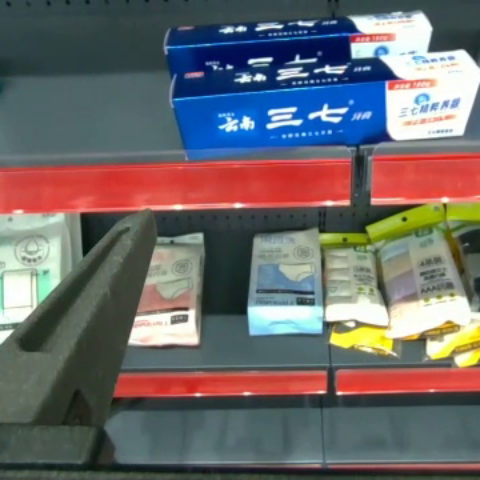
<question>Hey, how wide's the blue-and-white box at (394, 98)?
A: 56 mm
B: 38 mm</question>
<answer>A</answer>
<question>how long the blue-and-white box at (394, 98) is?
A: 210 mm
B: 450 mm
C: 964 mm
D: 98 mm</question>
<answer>A</answer>
